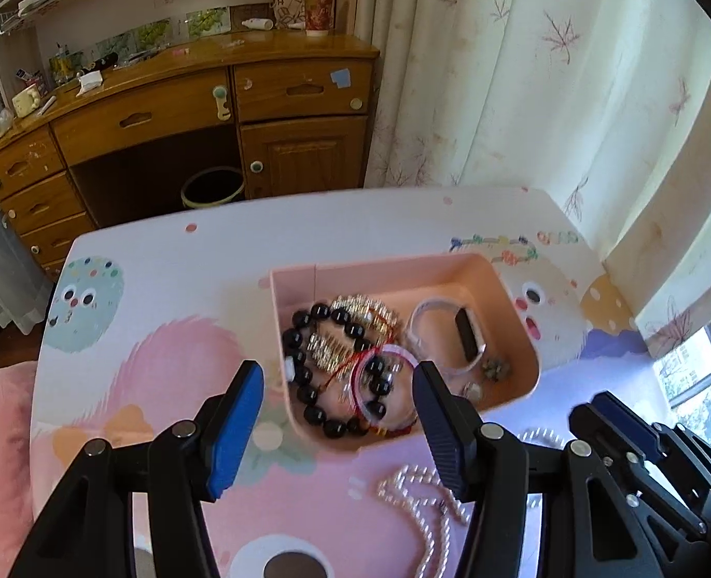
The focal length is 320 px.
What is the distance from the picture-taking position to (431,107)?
508mm

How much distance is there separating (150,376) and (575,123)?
54.9 centimetres

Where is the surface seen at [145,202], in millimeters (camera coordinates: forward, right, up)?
(1018, -811, 339)

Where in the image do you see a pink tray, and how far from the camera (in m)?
[501,316], 0.237 m

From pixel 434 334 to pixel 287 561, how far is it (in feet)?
0.665

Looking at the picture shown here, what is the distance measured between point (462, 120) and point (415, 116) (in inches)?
7.60

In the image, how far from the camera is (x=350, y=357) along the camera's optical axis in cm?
20.9

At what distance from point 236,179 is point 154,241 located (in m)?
0.857

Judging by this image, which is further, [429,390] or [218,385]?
[218,385]

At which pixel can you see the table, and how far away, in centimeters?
[154, 257], 27.1 centimeters

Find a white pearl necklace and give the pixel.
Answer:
(426, 522)

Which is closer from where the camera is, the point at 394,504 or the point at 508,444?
the point at 508,444

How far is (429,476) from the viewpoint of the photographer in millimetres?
187

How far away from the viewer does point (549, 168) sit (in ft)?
1.258

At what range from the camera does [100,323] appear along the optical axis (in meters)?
0.221

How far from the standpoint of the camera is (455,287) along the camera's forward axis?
0.926 ft

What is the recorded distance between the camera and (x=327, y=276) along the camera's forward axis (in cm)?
23.2

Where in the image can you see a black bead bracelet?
(304,376)

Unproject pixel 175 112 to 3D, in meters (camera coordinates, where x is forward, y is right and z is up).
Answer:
(0.565, -0.405, 0.408)

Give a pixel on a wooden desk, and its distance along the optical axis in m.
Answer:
(170, 112), 0.562 m

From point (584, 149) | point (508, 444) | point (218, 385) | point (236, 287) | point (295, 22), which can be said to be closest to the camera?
point (508, 444)

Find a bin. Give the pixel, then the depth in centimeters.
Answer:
[211, 187], 101.6 centimeters

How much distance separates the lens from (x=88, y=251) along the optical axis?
0.264 metres
